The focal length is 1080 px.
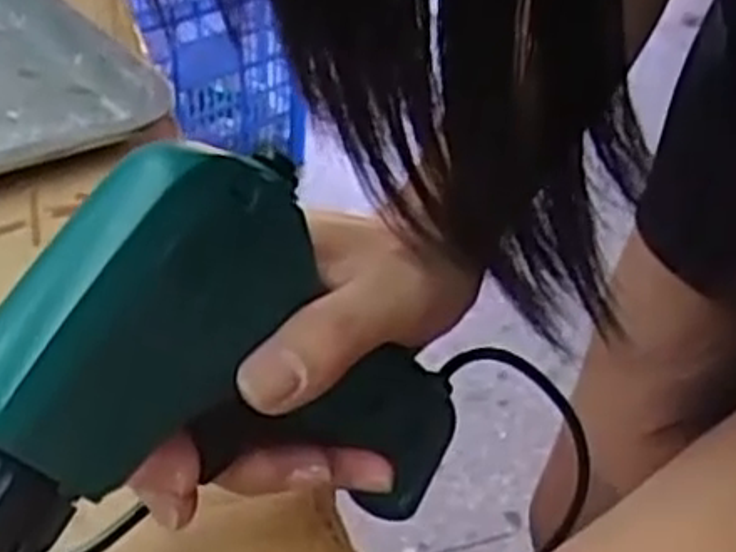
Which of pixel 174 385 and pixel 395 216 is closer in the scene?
pixel 174 385

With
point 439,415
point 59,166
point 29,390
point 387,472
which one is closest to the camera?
point 29,390

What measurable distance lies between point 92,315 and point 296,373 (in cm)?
5.5

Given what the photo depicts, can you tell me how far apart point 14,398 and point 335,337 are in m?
0.08

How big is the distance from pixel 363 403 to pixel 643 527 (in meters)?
0.11

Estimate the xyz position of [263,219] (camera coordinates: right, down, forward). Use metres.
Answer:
(-0.026, -0.014, 0.272)

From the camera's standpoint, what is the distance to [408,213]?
323 millimetres

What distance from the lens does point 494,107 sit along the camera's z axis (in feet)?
1.58

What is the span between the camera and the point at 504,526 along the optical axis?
4.682 feet

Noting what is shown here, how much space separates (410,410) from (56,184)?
239 millimetres

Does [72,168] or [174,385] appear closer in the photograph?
[174,385]

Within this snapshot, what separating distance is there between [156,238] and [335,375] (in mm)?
63

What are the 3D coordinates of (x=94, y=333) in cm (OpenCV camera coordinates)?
(-5.9, 1.2, 23.9)

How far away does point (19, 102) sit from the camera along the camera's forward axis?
577 mm

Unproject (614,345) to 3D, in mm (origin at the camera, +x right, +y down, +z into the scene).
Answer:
(83, 23, 361)

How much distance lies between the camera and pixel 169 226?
0.24 meters

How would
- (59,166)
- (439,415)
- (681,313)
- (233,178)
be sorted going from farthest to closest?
(681,313) → (59,166) → (439,415) → (233,178)

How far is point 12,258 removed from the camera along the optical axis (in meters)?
0.47

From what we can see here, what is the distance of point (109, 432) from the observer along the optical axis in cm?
24.8

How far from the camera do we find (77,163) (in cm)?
51.6

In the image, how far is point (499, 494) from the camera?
1.45 metres

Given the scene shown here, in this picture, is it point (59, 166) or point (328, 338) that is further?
point (59, 166)

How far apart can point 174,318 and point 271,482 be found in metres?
0.07
